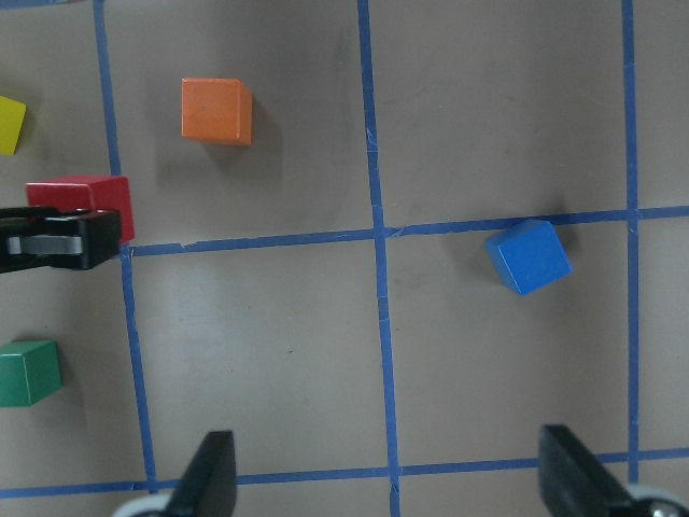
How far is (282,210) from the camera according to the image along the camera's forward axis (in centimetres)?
47.6

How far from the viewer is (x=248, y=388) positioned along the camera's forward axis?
49.6cm

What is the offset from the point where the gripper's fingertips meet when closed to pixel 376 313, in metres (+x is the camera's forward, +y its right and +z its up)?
(0.326, 0.014, 0.003)

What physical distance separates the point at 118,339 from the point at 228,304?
0.116 m

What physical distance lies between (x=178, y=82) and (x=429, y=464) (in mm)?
445

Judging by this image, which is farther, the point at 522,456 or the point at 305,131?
the point at 522,456

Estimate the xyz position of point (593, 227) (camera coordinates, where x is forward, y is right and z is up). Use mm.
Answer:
(472, 230, 26)

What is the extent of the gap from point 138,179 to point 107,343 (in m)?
0.165

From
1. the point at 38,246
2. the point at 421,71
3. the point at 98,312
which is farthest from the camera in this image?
the point at 98,312

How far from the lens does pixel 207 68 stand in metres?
0.463

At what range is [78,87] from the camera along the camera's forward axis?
467mm

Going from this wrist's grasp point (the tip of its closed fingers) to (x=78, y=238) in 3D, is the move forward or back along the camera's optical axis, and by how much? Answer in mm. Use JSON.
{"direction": "forward", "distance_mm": 108}

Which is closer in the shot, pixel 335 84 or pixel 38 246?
pixel 38 246

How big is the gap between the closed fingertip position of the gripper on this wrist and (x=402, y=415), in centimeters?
35.4

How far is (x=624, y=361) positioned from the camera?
486 mm

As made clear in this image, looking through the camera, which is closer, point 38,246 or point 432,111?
point 38,246

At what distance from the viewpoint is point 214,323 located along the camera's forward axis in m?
0.490

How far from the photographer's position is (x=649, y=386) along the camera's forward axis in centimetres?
48.8

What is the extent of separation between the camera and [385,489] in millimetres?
506

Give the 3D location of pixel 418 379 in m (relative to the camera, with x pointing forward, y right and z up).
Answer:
(0.492, 0.066, -0.123)

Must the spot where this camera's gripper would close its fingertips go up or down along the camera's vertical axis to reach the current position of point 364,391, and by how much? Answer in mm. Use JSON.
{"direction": "down", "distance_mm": 75}

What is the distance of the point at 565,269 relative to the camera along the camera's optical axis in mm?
426

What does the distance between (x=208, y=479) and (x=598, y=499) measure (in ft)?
0.294

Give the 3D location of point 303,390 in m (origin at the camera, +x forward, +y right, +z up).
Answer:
(0.496, -0.048, -0.135)

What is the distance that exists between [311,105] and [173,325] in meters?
0.252

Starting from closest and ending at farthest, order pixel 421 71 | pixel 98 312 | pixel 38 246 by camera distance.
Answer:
pixel 38 246, pixel 421 71, pixel 98 312

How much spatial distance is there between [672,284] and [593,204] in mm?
111
